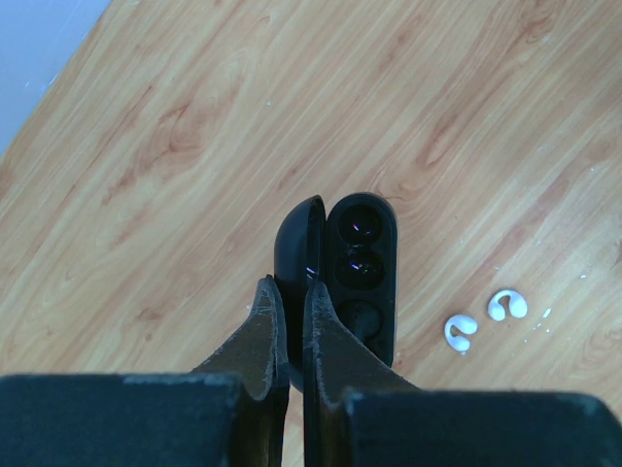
How far does the open black charging case seen at x=361, y=265 sit from the point at x=524, y=25? -> The open black charging case seen at x=361, y=265 lies at a distance from the point at x=524, y=25 of about 31.8cm.
Does the open black charging case seen at x=361, y=265 sit beyond the 7cm mark from the camera? Return a boolean. -> true
Compute the norm of the vector from the point at x=606, y=28 to the point at x=261, y=148. -> As the crow flies, the point at x=606, y=28 to the point at x=261, y=148 is 29.1cm.
